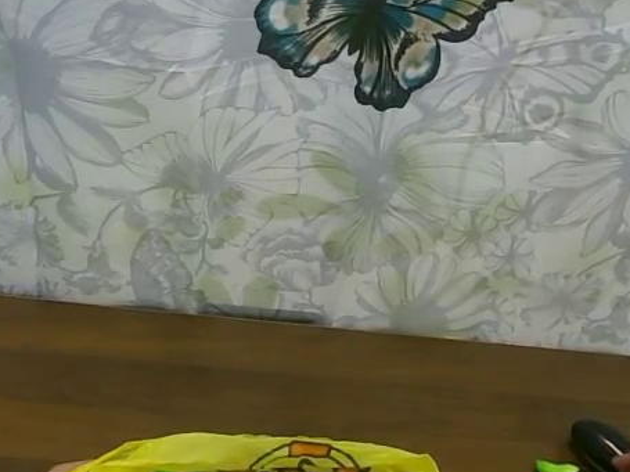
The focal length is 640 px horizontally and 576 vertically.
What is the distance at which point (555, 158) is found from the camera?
62.8 cm

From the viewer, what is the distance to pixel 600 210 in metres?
0.652

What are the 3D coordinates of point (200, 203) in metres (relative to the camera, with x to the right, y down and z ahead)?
(-0.117, -0.037, 0.649)

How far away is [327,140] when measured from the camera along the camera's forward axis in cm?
63.0

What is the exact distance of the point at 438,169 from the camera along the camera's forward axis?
650mm

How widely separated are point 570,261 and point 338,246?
0.806 ft

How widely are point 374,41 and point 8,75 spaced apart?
1.107 ft

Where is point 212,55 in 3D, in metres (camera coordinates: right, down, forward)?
(-0.091, -0.177, 0.552)

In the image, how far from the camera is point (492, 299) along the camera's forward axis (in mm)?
748

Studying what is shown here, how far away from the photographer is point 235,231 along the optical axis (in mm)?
706

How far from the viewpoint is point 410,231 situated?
69.8 centimetres

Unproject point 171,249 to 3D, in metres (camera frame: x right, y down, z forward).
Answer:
(-0.155, 0.016, 0.695)

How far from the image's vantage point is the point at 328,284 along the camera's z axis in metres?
0.743

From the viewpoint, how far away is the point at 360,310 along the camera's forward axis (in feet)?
2.479
